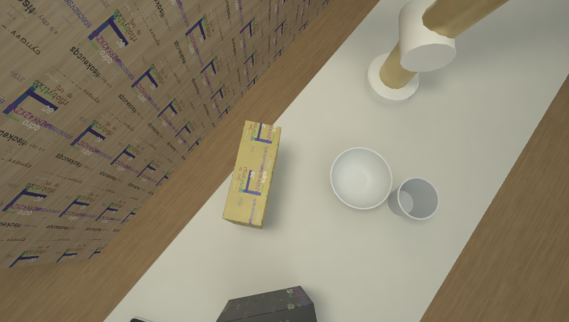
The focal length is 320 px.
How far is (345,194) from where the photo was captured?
2.301 ft

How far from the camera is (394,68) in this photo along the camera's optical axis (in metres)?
0.68

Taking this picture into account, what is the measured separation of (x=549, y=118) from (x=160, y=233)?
5.925 ft

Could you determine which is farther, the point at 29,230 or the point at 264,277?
the point at 29,230

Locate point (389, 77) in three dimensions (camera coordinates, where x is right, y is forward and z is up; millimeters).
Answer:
(237, 712, 189)

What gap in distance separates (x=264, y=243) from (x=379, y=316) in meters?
0.28

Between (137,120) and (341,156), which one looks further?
(137,120)

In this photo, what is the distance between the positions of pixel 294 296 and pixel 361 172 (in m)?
0.31

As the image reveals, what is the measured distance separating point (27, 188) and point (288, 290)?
599mm

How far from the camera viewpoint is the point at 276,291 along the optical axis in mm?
639

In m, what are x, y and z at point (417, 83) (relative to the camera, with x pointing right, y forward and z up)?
(0.317, 0.750, 0.184)

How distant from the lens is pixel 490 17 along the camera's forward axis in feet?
2.79

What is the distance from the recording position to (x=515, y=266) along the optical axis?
1.30 m

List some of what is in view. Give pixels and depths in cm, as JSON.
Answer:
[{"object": "cup", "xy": [415, 199], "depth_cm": 70.5}, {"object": "box", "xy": [252, 175], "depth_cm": 51.5}, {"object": "bowl", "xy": [361, 178], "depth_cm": 71.8}]

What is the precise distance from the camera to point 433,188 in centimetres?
64.0

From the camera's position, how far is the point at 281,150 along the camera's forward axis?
0.73 m

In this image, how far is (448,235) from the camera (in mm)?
702
